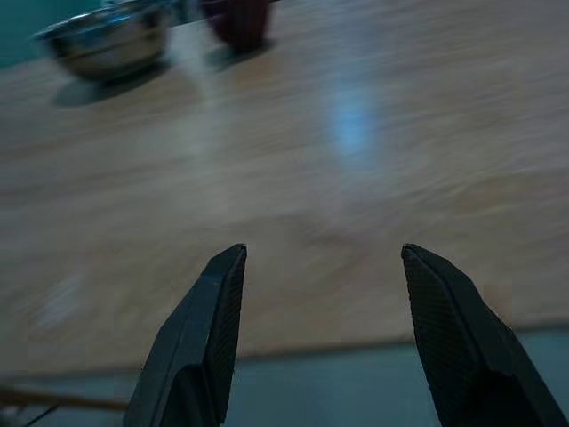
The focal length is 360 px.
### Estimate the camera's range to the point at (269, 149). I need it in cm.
Roughly 25.7cm.

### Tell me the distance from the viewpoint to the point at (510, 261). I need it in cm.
Somewhere near 14.7cm.

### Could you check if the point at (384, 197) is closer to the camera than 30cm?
Yes

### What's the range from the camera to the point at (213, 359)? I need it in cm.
Looks like 7.1cm.

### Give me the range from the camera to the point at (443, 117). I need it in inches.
Around 9.5in.

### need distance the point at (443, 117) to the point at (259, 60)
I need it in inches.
~9.5in

